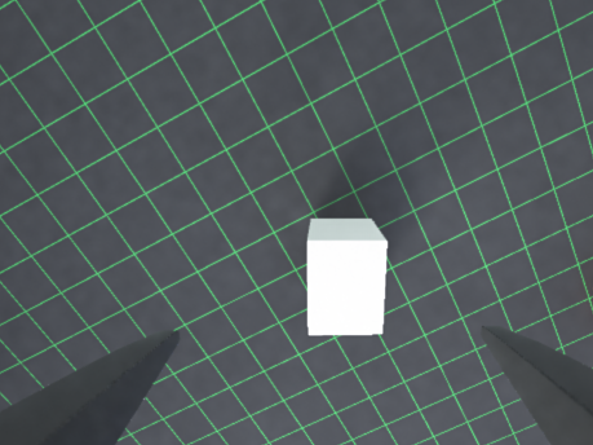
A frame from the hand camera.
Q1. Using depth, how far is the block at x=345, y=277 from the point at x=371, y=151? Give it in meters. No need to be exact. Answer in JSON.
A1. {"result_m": 0.07}

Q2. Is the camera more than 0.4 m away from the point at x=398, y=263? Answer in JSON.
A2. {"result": false}

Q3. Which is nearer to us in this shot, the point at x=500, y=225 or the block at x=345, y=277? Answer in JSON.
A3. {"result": "block at x=345, y=277"}

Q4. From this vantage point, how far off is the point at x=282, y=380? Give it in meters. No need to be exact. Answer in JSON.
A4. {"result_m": 0.19}

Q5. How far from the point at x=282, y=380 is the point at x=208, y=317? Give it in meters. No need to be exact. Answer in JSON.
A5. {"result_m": 0.06}

